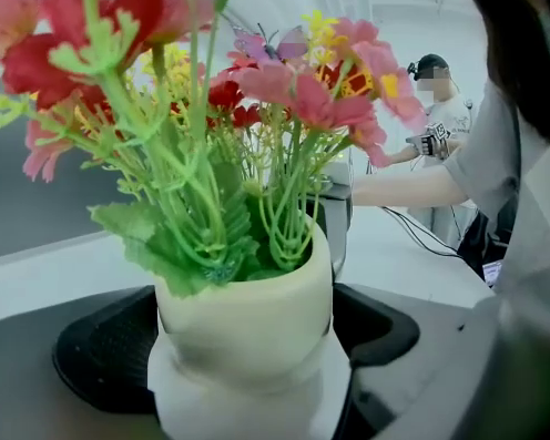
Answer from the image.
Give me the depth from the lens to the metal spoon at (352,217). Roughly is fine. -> Not in frame.
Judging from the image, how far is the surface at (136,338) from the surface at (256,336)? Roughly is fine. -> 2 inches.
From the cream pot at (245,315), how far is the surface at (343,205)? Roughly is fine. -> 5 inches.
